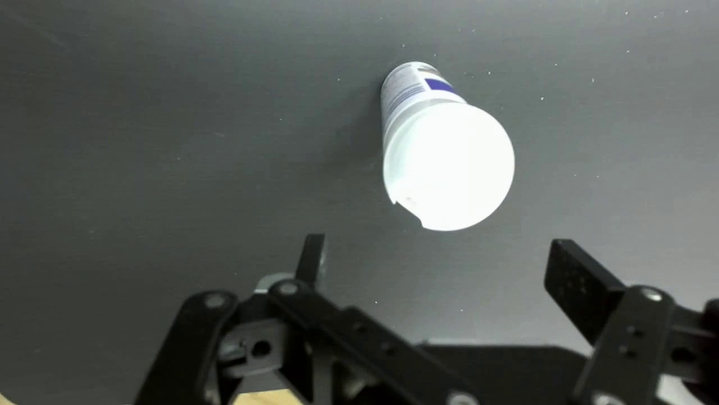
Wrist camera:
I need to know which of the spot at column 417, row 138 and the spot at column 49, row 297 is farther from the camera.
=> The spot at column 49, row 297.
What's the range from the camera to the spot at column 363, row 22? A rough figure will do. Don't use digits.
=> Thirty-six centimetres.
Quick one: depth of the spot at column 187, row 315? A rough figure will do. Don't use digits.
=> Ten centimetres.
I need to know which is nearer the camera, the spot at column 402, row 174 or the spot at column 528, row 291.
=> The spot at column 402, row 174.
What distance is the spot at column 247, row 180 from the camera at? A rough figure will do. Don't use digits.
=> Forty-three centimetres.
